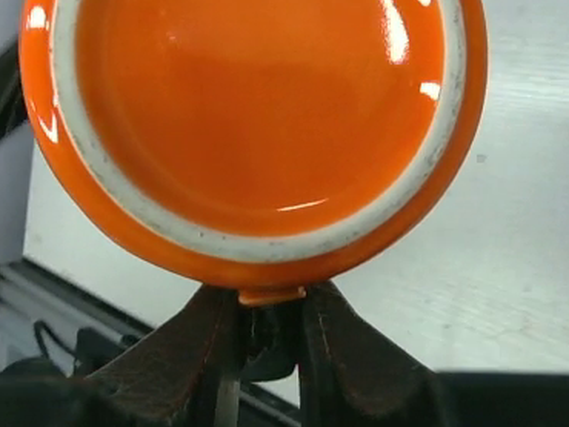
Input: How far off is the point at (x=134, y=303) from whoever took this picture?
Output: 615 millimetres.
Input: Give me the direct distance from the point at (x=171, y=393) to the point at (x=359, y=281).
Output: 388 millimetres.
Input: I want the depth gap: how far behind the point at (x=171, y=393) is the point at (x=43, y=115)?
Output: 31 millimetres.
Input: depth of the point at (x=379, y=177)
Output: 108 millimetres.
